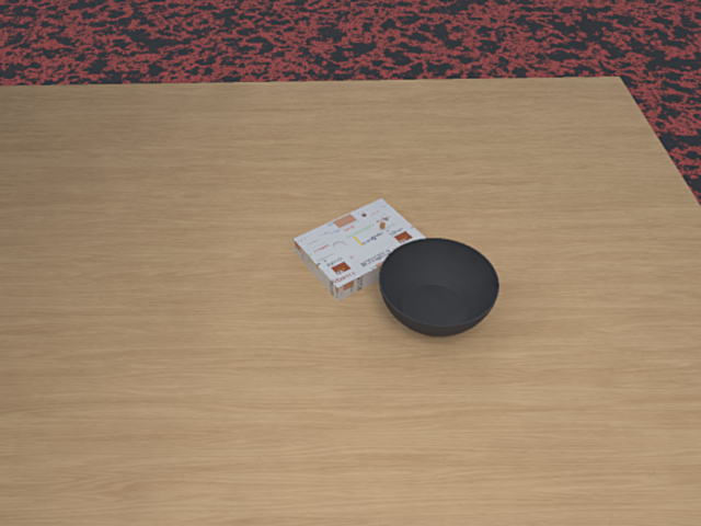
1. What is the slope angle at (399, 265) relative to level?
Approximately 65°.
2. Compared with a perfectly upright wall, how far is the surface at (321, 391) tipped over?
Approximately 90°.
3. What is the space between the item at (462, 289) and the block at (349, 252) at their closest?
Approximately 1.6 cm.
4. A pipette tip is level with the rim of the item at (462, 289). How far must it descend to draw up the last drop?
Approximately 4.9 cm.
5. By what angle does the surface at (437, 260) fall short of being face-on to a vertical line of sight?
Approximately 60°.
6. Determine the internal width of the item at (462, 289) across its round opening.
Approximately 12.4 cm.
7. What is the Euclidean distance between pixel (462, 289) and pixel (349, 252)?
Approximately 13.6 cm.
